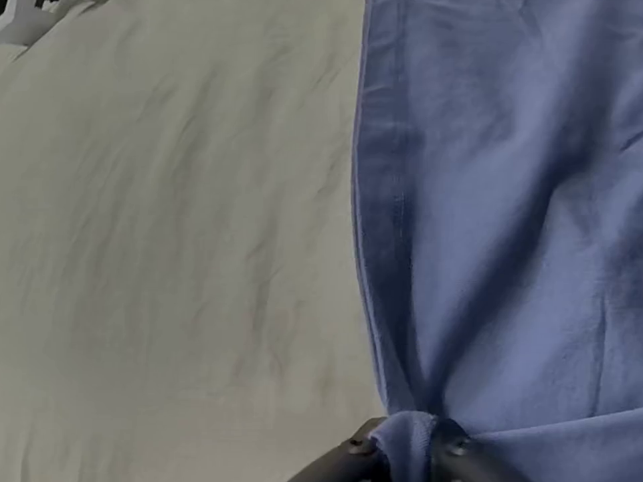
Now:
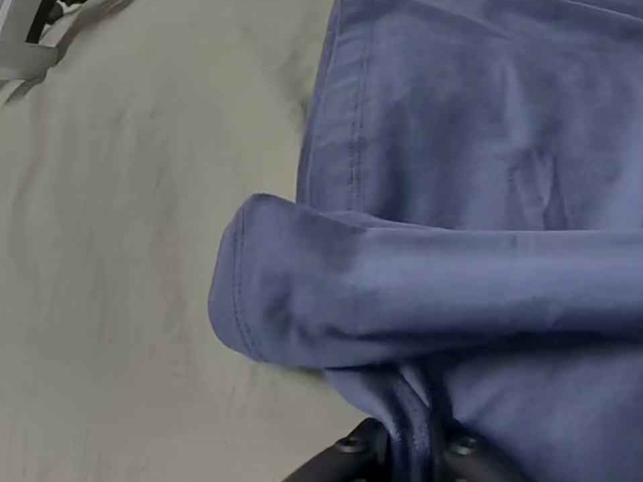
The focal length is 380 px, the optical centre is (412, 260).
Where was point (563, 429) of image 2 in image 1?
[560, 102]
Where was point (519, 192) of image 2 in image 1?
[515, 6]
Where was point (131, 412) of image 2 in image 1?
[239, 112]
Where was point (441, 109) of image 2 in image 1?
out of view
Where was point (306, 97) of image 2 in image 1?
out of view
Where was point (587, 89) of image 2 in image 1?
out of view
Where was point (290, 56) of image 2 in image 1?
out of view
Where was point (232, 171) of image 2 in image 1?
out of view
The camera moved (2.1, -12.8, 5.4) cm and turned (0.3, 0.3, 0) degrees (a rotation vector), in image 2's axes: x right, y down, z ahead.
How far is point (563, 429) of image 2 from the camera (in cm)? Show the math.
Same point in image 1: (560, 102)
Lens distortion: too large to triangulate
Depth by eye ≈ 10.8 cm
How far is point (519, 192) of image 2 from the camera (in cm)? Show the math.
Same point in image 1: (515, 6)
Lens distortion: too large to triangulate
Depth by eye ≈ 14.1 cm
